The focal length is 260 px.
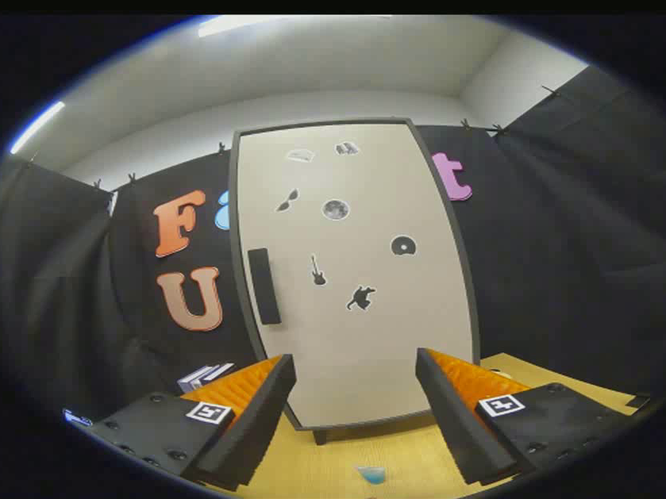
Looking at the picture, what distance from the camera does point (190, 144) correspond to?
1.662 m

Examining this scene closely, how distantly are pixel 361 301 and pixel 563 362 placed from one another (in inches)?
34.29

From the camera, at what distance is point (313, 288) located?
43.7 cm

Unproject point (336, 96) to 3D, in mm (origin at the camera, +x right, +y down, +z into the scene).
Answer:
(4, -1479, 1826)

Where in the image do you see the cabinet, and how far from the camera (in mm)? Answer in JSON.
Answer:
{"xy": [353, 274], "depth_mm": 444}

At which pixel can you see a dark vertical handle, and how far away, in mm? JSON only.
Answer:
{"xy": [263, 285], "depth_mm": 421}

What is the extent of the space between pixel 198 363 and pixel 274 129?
0.965m

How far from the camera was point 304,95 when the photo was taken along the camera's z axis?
5.936 feet

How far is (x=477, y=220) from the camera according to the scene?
90.1 cm

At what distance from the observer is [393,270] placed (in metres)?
0.447

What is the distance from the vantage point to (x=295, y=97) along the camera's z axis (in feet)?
5.905

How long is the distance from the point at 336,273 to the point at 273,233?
14.0 centimetres

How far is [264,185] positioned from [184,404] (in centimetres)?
46.9

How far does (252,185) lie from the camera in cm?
48.4

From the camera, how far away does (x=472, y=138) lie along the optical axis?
3.256 ft

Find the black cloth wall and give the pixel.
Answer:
(592,250)

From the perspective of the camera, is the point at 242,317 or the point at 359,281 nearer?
the point at 359,281

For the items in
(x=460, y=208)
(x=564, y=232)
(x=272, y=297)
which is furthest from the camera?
(x=460, y=208)

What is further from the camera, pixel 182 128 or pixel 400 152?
pixel 182 128

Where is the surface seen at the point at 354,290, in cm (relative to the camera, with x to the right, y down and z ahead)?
(3.6, 8.1, 43.8)
